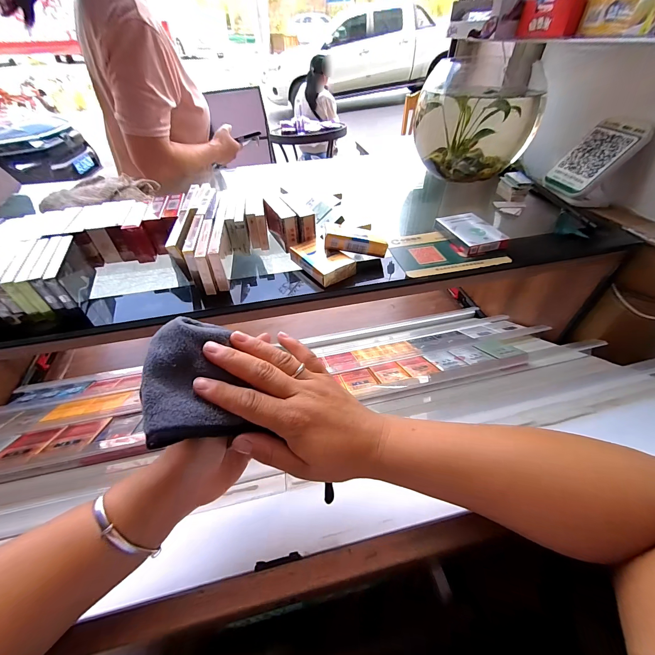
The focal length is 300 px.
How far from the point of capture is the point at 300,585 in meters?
0.21

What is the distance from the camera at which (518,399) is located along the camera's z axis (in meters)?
0.44

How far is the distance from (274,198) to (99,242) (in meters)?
0.26

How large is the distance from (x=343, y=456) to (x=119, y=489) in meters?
0.16

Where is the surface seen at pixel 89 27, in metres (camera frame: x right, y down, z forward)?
(-0.466, -0.589, 0.585)

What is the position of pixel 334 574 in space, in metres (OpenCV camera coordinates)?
(0.005, 0.178, 0.216)

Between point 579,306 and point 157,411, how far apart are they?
2.316ft

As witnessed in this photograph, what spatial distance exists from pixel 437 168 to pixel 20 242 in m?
0.72

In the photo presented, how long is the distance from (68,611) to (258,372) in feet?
0.63

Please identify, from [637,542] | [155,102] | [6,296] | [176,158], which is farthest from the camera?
[176,158]

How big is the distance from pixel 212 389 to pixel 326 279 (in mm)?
213

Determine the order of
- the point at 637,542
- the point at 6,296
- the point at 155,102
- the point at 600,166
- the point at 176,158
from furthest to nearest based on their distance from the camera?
the point at 176,158 → the point at 155,102 → the point at 600,166 → the point at 6,296 → the point at 637,542

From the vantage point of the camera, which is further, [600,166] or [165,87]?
[165,87]

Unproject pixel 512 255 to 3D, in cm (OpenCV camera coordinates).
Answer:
(44.3, -17.3, 71.4)

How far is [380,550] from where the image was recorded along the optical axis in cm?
22.3

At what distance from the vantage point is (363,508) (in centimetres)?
31.2

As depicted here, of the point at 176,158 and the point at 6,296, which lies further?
the point at 176,158

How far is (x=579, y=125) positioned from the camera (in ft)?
2.06

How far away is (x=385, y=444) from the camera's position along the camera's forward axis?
0.23m

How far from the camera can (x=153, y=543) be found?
21.6 cm

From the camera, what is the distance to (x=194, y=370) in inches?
8.85

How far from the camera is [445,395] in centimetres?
47.6

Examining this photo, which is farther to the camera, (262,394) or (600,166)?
(600,166)
